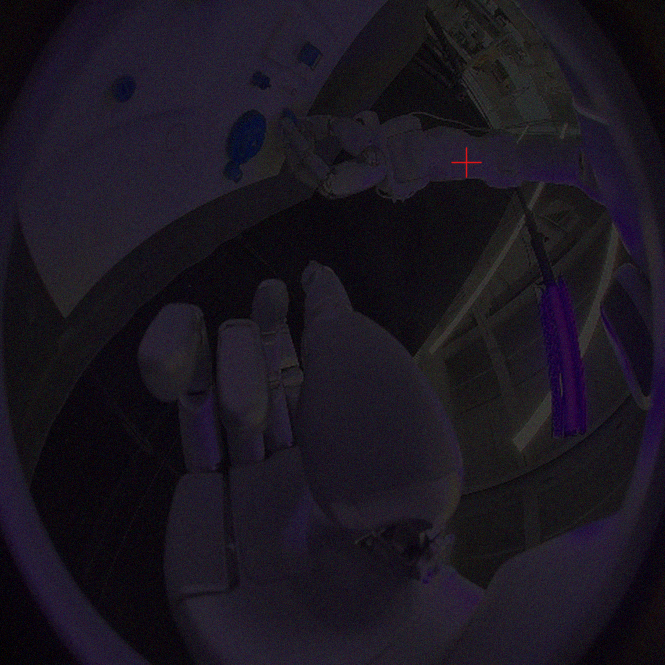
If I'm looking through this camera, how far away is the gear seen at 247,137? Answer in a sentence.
The depth at the gear seen at 247,137 is 16.6 cm.

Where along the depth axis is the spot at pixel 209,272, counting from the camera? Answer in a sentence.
Along the camera's viewing axis, the spot at pixel 209,272 is 73.5 cm out.

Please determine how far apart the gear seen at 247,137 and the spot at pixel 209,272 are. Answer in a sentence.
The estimated distance from the spot at pixel 209,272 to the gear seen at 247,137 is 71.4 cm.

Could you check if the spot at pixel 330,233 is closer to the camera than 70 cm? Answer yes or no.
No.

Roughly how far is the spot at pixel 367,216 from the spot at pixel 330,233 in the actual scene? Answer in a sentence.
Between the spot at pixel 367,216 and the spot at pixel 330,233, the distance is 19.3 cm.

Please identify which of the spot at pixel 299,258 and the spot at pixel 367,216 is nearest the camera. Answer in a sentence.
Depth-wise, of the spot at pixel 299,258 and the spot at pixel 367,216, the nearer is the spot at pixel 367,216.

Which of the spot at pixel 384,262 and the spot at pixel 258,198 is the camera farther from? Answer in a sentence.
Of the spot at pixel 384,262 and the spot at pixel 258,198, the one farther from the camera is the spot at pixel 384,262.

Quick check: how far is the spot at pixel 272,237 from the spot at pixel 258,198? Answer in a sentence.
The 3D distance between the spot at pixel 272,237 and the spot at pixel 258,198 comes to 60.0 cm.

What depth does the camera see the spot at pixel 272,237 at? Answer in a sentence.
The spot at pixel 272,237 is at a depth of 90.1 cm.

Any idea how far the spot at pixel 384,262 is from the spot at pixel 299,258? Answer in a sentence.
Going straight from the spot at pixel 384,262 to the spot at pixel 299,258 covers 45.1 cm.

